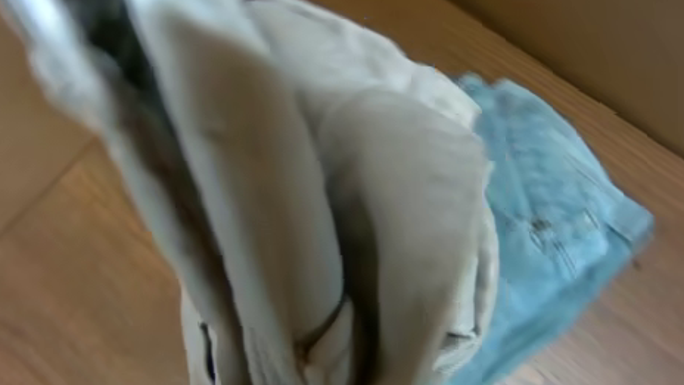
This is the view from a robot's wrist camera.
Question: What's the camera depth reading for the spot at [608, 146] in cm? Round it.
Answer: 48

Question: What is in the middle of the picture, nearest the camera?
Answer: It is a bunched-up piece of beige or off-white fabric that looks like clothing.

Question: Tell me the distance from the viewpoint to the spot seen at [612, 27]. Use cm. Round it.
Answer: 40

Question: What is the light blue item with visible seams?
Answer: a folded denim garment

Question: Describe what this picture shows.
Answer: A blurry close-up shows crumpled beige cloth in front of a light blue denim garment on a brown wood-look surface.

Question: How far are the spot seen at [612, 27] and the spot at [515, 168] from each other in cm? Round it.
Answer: 14

